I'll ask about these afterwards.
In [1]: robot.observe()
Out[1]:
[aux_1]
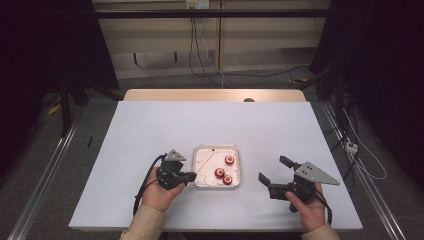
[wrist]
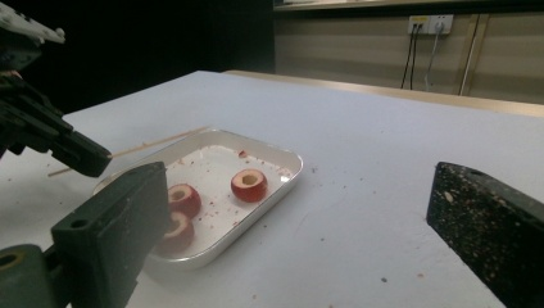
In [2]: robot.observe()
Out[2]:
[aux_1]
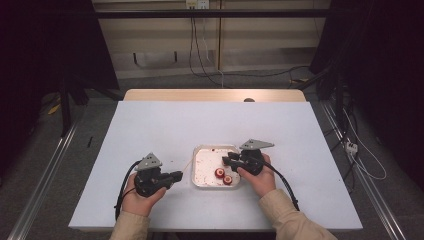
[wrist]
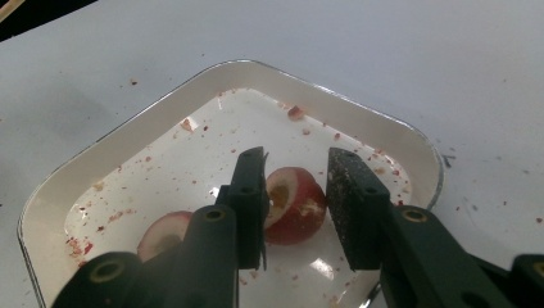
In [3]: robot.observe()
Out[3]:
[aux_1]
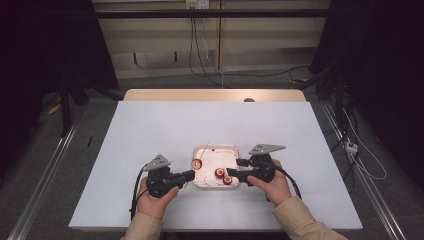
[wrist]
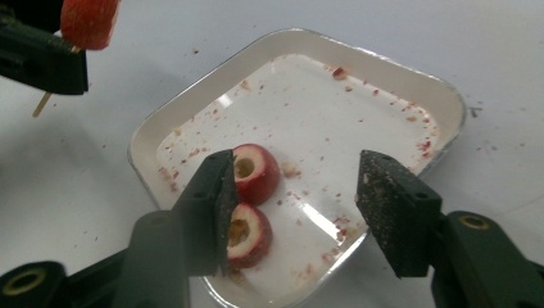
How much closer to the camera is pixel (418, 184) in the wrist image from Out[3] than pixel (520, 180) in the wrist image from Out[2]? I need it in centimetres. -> 4.4
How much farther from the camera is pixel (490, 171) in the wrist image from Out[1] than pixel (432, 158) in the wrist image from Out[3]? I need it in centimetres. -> 12.5
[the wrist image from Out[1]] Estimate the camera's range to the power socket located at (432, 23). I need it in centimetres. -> 121.6
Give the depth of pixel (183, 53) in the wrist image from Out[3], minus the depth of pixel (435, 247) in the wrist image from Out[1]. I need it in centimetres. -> 8.5
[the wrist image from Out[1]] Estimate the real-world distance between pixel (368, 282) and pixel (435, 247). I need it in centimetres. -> 5.5
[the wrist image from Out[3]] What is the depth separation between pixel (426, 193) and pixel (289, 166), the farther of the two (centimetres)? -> 8.5
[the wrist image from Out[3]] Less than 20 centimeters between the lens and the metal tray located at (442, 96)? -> yes
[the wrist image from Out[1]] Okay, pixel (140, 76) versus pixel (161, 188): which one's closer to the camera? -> pixel (161, 188)
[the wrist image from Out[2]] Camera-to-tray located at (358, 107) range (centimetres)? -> 13.5
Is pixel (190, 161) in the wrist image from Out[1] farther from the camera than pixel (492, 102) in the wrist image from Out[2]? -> yes
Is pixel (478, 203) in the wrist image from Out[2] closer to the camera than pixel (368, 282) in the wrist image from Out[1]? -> yes
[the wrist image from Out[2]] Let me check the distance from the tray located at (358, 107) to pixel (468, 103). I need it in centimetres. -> 6.5
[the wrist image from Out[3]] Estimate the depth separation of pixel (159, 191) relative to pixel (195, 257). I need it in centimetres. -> 8.9
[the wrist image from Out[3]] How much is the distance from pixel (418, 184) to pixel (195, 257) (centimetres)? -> 6.1
